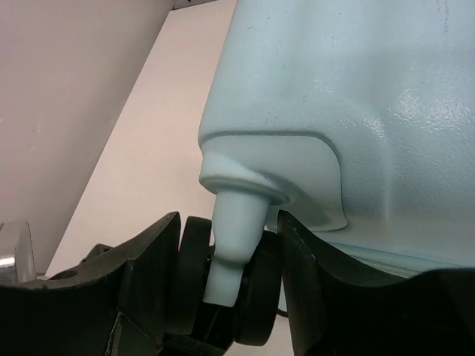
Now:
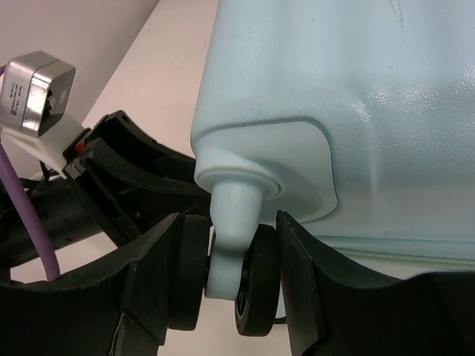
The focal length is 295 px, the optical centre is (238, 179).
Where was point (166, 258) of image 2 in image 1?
on the gripper
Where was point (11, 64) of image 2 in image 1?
moved
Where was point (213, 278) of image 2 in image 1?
moved
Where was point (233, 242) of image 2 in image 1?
moved
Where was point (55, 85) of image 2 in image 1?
moved
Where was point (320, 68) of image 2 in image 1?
moved
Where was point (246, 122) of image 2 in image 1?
moved
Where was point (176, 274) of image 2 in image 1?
on the gripper
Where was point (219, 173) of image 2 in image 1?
moved
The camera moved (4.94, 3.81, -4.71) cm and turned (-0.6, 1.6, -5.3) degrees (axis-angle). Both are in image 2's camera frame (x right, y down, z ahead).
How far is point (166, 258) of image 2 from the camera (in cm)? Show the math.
Match in image 1: it moves with the camera, so can't triangulate
Depth by eye ≈ 11.7 cm
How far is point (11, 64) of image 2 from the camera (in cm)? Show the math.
Match in image 1: it moved, so can't triangulate
Depth by eye ≈ 16.6 cm
